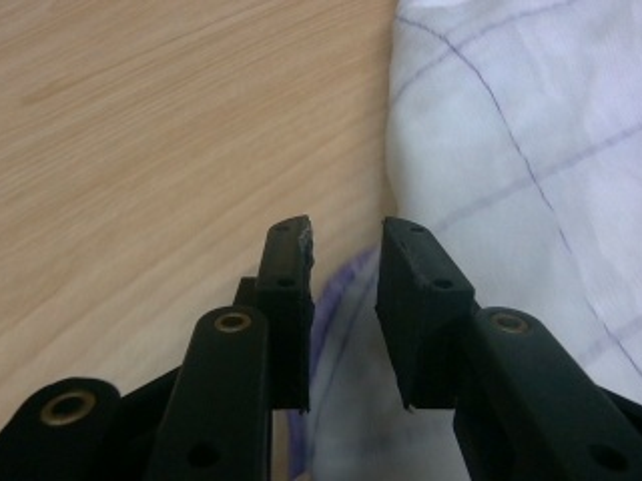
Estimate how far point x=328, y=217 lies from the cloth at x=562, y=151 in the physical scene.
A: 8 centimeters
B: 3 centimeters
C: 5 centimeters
A
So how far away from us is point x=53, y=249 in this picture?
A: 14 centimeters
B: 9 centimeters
A
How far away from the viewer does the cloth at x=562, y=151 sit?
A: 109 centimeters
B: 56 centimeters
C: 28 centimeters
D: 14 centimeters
D
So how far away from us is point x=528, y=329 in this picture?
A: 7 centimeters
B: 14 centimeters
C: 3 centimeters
A
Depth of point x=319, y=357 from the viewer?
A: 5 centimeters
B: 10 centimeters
B
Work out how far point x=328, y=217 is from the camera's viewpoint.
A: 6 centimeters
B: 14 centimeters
B
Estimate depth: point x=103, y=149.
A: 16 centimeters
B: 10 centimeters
A
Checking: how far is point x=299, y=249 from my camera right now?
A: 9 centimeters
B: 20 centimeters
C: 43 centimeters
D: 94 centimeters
A
